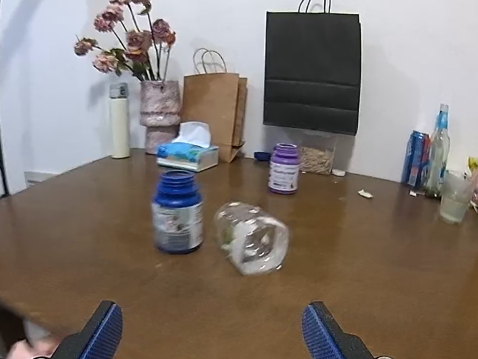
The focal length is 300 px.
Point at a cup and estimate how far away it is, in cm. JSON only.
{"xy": [456, 188], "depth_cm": 48.3}
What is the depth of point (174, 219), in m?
0.364
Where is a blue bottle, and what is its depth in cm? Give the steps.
Position in the image: (177, 206)
Edge pixels: (152, 212), (201, 212)
Size in the image = 201 - 152 = 49 px
Real size: about 6.2 cm
Distance from the camera = focal length * real size / size in the image = 300 * 6.2 / 49 = 38.0 cm
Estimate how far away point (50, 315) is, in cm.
26.8
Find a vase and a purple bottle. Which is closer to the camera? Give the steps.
Vase: at (161, 100), depth: about 85.1 cm
Purple bottle: at (283, 173), depth: about 59.6 cm
Compare the depths: 59.6 < 85.1
Closer: purple bottle
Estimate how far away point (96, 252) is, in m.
0.387
